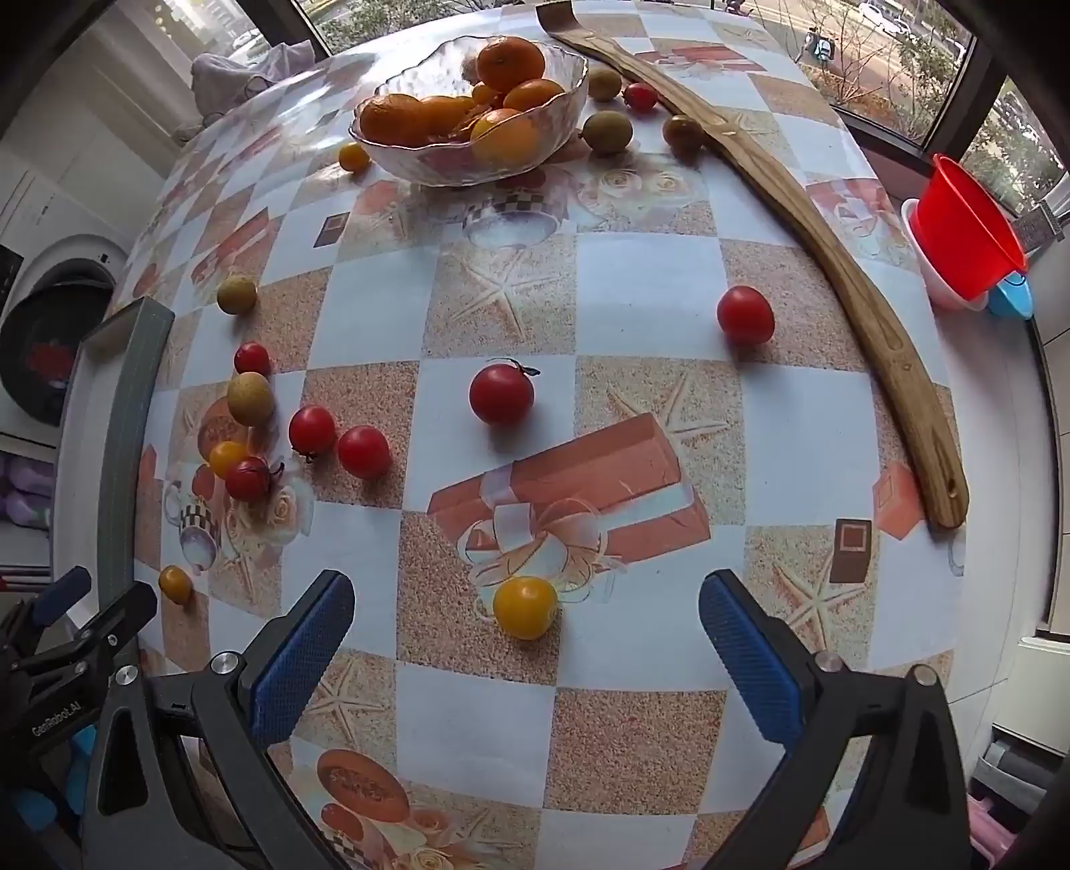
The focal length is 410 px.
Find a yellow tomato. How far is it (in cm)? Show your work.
Position in the image: (525, 602)
Opposite edges: (493, 608), (557, 608)
Apparent span = 557 - 493 = 64 px
Actual span: about 2.2 cm
Distance = focal length * actual span / apparent span = 410 * 2.2 / 64 = 14.1 cm
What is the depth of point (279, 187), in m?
0.23
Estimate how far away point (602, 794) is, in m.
0.12
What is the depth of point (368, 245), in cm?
19.0
